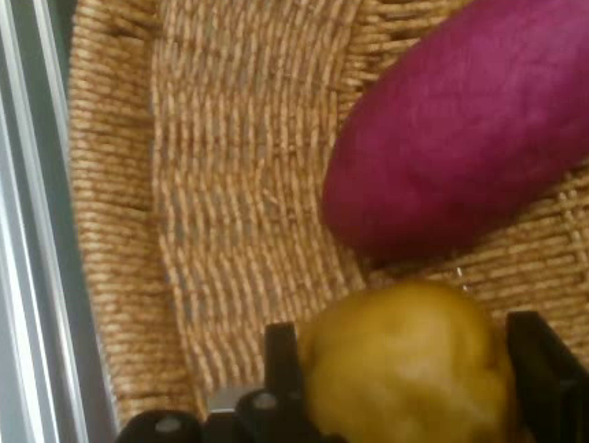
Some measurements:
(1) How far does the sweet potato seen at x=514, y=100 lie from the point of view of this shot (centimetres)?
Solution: Roughly 18.3cm.
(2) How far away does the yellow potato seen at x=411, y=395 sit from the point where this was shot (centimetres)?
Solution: That's 16.1cm.
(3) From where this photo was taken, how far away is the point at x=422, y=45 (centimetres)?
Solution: 19.7cm from the camera.
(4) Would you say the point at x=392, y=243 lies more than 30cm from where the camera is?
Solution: No
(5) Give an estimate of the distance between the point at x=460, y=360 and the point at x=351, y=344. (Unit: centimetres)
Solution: Around 2.2cm, point to point.
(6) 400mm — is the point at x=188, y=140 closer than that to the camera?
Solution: Yes
